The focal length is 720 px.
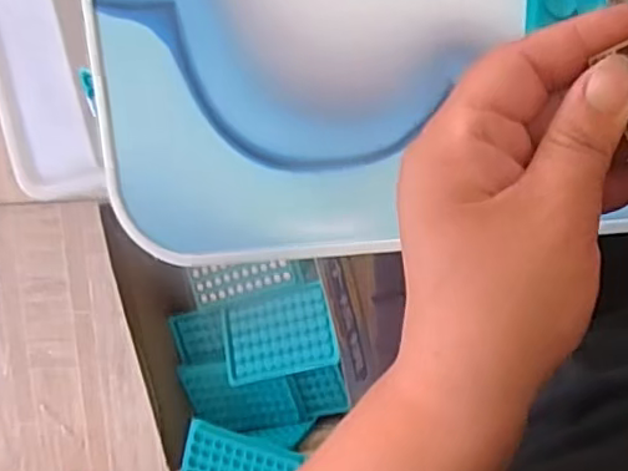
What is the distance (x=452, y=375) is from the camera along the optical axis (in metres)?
0.203

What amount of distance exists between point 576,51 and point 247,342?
67.6 cm

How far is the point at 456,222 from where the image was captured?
20.1cm

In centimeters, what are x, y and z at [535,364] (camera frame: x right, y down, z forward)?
(6.4, 3.7, 20.0)

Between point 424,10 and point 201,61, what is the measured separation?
0.336ft

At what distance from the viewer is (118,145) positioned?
0.346 metres

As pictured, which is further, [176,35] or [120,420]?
[120,420]

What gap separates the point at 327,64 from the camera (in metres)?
0.319

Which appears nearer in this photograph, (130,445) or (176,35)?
(176,35)

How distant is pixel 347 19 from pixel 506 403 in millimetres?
185

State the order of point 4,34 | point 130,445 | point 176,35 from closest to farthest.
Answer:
point 176,35
point 4,34
point 130,445

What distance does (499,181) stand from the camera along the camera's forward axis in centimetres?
20.5

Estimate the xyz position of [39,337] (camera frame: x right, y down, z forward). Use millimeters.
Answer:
(-359, 136, 1012)

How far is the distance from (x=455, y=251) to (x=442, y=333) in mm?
24

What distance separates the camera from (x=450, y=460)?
0.682 feet

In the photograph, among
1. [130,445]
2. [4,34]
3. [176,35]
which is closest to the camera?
[176,35]

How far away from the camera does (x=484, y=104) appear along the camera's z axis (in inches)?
8.13

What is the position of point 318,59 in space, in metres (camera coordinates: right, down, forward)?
(0.003, -0.077, 0.319)

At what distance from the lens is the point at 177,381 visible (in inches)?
33.41

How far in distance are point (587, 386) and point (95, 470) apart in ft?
2.805

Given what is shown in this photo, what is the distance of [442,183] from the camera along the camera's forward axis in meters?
0.204

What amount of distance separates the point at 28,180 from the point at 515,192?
2.457 ft
